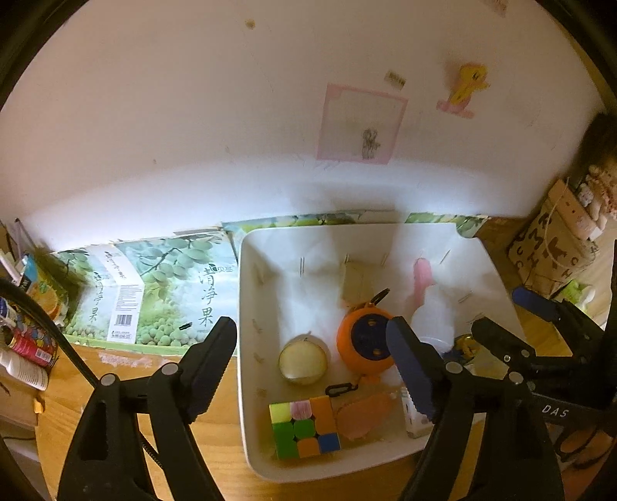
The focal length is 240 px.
Operator: Distance from camera to the spot at (363, 312): does it exceed 20 cm?
Robot: yes
Operator: I'm checking: the spot at (190, 332) further than 12 cm from the camera?
Robot: yes
Operator: Find the depth of the spot at (280, 234). (in cm) Leave out the unit.
Robot: 26.0
